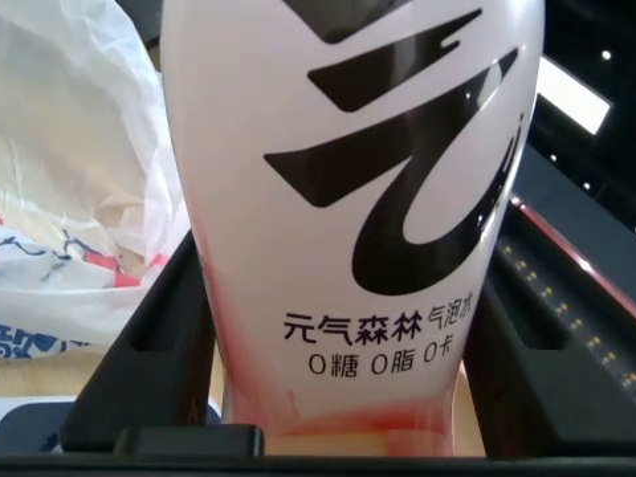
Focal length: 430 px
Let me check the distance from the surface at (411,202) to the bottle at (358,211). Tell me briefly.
Just about 0.3in.
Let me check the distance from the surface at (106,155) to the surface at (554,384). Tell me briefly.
Just about 15.2in.
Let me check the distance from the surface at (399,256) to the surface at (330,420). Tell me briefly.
Just about 1.4in.
